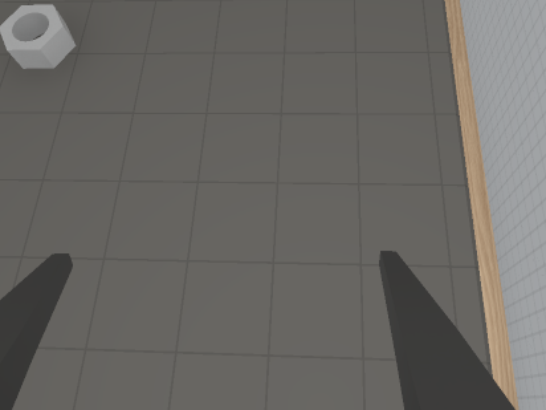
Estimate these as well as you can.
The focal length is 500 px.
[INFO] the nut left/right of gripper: Left.
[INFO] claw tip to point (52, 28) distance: 16.1 cm.
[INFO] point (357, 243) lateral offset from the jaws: Right 4.0 cm.
